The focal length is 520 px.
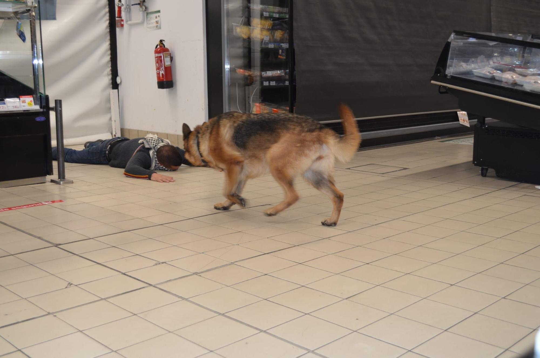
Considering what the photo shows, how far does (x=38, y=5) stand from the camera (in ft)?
21.1

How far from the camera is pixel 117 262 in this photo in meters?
3.82

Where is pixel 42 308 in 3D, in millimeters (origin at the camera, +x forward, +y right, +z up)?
(3033, -1320, -751)

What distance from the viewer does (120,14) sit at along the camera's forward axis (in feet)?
31.7

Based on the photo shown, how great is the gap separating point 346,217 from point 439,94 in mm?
7580

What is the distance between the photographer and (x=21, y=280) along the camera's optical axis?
348cm

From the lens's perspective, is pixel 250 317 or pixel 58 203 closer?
pixel 250 317

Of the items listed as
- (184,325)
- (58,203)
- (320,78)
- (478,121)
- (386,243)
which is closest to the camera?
(184,325)

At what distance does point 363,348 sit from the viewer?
8.41 feet

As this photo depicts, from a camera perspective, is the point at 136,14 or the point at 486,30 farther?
the point at 486,30

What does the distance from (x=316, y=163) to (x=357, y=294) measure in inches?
68.8

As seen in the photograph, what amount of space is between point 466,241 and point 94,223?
3313 mm

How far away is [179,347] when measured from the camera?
8.48 feet

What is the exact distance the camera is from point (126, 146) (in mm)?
7469

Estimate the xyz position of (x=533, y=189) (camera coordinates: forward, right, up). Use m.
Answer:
(6.35, 3.20, -0.12)

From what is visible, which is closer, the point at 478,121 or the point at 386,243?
the point at 386,243

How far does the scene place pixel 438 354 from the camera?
2.50 metres

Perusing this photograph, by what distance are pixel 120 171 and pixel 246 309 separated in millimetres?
5102

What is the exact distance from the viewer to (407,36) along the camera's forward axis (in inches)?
416

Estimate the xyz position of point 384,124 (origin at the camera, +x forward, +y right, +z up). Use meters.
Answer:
(10.37, 2.26, 1.08)

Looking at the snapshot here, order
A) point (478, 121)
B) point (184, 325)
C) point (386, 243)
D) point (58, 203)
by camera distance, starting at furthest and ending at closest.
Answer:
1. point (478, 121)
2. point (58, 203)
3. point (386, 243)
4. point (184, 325)

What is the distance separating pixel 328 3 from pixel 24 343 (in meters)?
7.62

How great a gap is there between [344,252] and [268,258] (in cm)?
60
